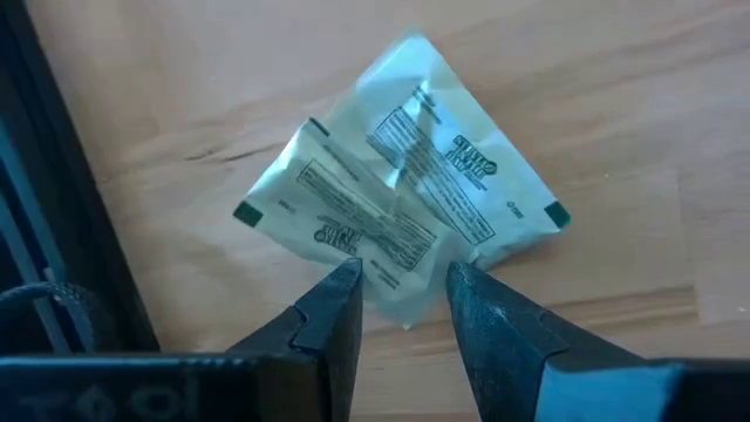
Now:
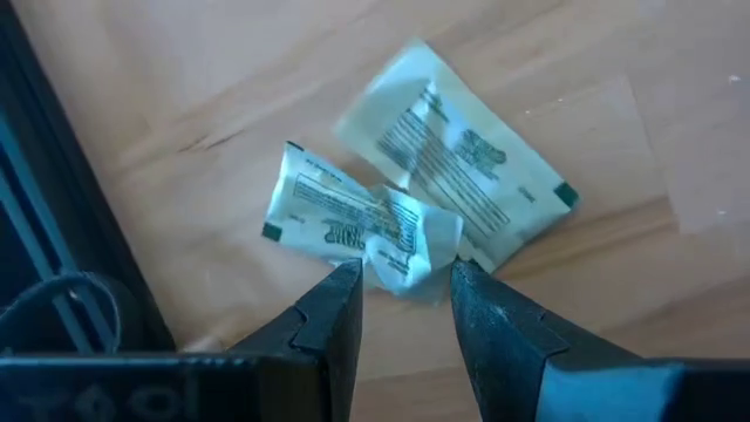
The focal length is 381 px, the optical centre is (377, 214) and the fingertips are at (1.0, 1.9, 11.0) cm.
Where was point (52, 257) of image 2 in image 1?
[39, 260]
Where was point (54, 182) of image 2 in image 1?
[45, 175]
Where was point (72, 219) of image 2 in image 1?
[62, 218]
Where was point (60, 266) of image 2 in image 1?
[46, 270]
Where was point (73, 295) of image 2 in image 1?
[57, 299]
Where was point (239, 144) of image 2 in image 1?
[258, 161]
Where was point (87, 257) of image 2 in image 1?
[76, 262]
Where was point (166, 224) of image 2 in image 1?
[165, 228]
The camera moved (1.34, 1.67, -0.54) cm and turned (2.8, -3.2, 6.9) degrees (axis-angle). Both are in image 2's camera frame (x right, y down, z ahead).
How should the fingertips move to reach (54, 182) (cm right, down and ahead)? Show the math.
Match in image 1: (45, 175)
Lens distortion: small
Corrected for the turn = (45, 175) rotated by (-2.8, 3.2, -6.9) degrees = (80, 232)
Shift in y = 232 − 182 = 50 px
Pixels from centre = 232 − 214 = 18 px
Depth = (focal length × move down − pixels from centre × move ahead) / shift = (381 × 1.67 − 18 × (-0.54)) / 50 = (636.27 − (-9.72)) / 50 = 645.99 / 50 = 12.9 cm
Right of the camera ≈ -11.1 cm
Down from the camera ≈ -1.1 cm
From the fingertips = (right, down, depth) − fingertips = (-11.1, -1.1, 12.9) − (1.0, 1.9, 11.0) = (-12.1, -3.0, 1.9) cm
Between the fingers? no
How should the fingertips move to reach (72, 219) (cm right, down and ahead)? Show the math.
Match in image 1: (62, 218)
Lens distortion: small
Corrected for the turn = (62, 218) rotated by (-2.8, 3.2, -6.9) degrees = (99, 271)
Shift in y = 271 − 219 = 52 px
Pixels from centre = 271 − 214 = 57 px
Depth = (focal length × move down − pixels from centre × move ahead) / shift = (381 × 1.67 − 57 × (-0.54)) / 52 = (636.27 − (-30.78)) / 52 = 667.05 / 52 = 12.8 cm
Right of the camera ≈ -10.4 cm
Down from the camera ≈ 0.2 cm
From the fingertips = (right, down, depth) − fingertips = (-10.4, 0.2, 12.8) − (1.0, 1.9, 11.0) = (-11.4, -1.7, 1.8) cm
Between the fingers? no
